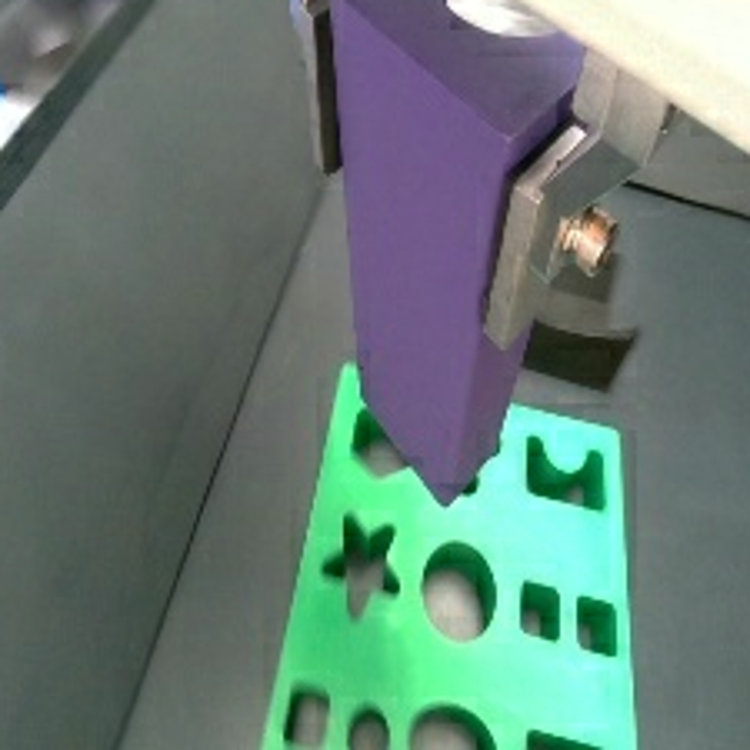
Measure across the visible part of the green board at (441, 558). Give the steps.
Physical span ≈ 23.0 cm
Endpoints: (304, 558), (624, 558)
Apparent span = 624 - 304 = 320 px
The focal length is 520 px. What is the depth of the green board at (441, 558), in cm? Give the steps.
Distance = focal length · physical span / apparent span = 520 · 23.0 / 320 = 37.4 cm
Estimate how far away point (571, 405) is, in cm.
48.8
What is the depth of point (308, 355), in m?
0.500
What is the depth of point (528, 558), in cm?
37.3
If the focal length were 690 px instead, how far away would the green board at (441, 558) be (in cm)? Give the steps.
Distance = focal length · physical span / apparent span = 690 · 23.0 / 320 = 49.6 cm
